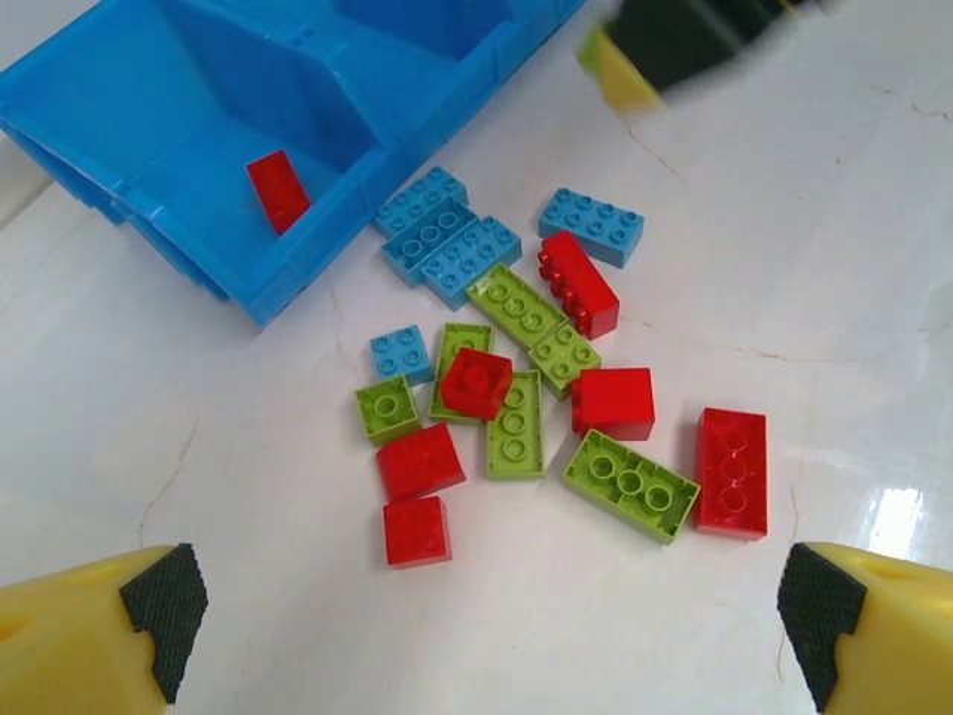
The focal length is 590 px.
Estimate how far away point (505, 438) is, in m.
0.337
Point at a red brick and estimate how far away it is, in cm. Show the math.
Pixel: (279, 189)
Endpoints: (259, 201), (301, 181)
Span in the image = sqrt((301 - 259)^2 + (201 - 181)^2) = 47 px
Physical span: about 3.3 cm
Distance from the camera = focal length * physical span / span in the image = 590 * 3.3 / 47 = 41.4 cm
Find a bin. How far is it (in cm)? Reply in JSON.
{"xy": [306, 250], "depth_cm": 37.7}
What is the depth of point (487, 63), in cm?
43.3
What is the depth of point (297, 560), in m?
0.330
